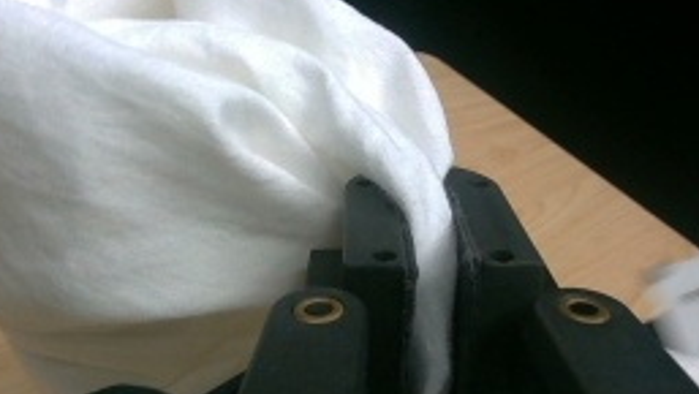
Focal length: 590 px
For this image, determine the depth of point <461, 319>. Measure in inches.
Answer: 3.3 inches
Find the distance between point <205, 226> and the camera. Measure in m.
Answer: 0.103 metres
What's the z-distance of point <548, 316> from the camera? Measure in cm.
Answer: 7.0 centimetres
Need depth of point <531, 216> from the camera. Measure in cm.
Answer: 47.8 centimetres
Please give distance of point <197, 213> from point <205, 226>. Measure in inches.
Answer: 0.1 inches
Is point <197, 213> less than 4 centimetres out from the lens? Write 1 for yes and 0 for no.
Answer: 0
